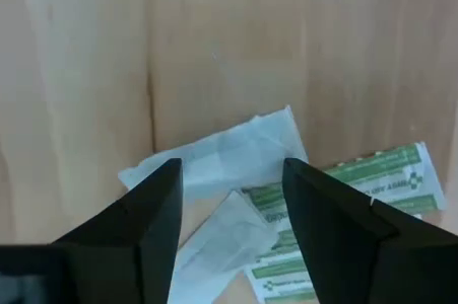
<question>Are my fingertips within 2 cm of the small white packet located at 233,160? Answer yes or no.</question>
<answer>yes</answer>
